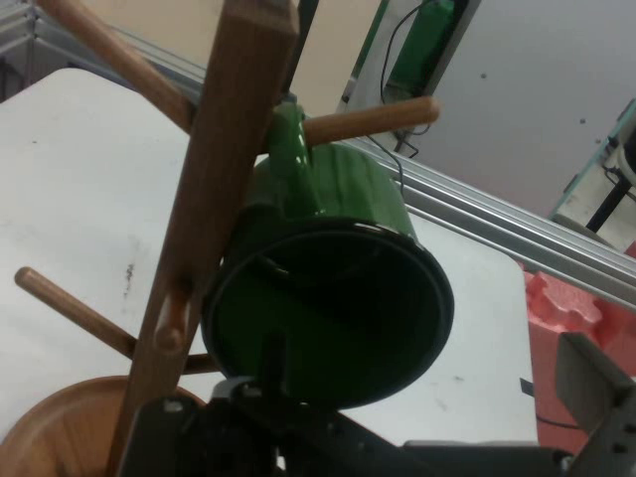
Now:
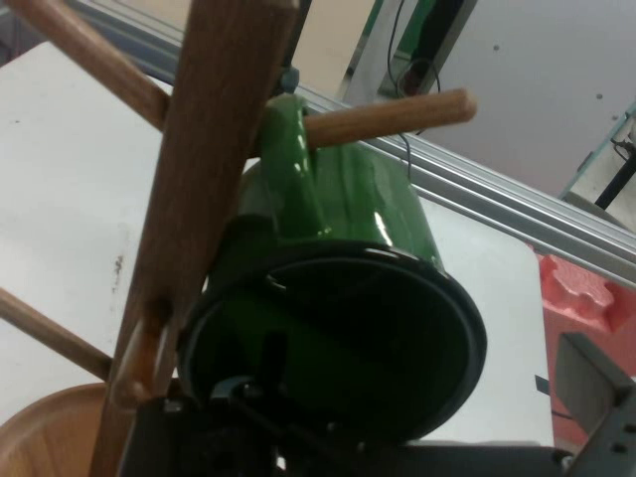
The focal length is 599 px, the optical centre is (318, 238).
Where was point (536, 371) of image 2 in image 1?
[521, 374]
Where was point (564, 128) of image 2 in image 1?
[550, 152]
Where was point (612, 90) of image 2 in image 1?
[594, 115]
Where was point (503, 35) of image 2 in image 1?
[489, 64]
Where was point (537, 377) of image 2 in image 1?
[522, 379]
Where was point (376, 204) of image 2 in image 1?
[362, 191]
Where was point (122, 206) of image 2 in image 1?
[132, 220]
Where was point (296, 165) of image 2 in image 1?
[297, 158]
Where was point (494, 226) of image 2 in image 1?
[483, 243]
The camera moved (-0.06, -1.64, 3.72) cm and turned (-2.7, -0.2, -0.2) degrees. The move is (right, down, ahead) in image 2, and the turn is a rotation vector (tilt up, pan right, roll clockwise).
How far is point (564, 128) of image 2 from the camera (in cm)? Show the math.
Same point in image 1: (550, 152)
Lens distortion: small
With the camera's turn undone = (550, 152) rotated by (2.7, 0.2, 0.2) degrees = (555, 124)
Shift in x = 555 - 564 = -9 px, too small to triangulate
Estimated depth ~ 102.8 cm
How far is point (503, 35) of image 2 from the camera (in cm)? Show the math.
Same point in image 1: (489, 64)
Lens distortion: small
With the camera's turn undone = (489, 64) rotated by (2.7, 0.2, 0.2) degrees = (495, 33)
Shift in x = 495 - 503 = -8 px, too small to triangulate
Estimated depth ~ 95.8 cm
